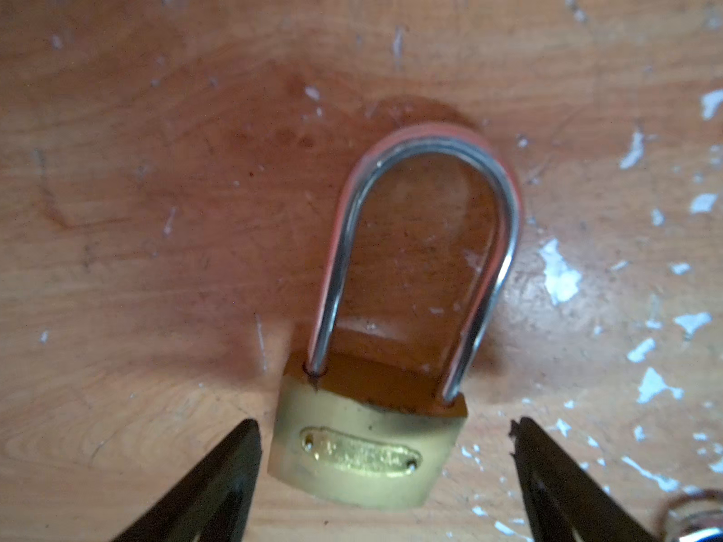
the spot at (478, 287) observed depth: 3in
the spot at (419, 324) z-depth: 4in
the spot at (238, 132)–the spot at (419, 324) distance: 3in
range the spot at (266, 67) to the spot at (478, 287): 3in
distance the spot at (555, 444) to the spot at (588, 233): 2in
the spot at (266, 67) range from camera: 3in
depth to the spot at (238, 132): 3in
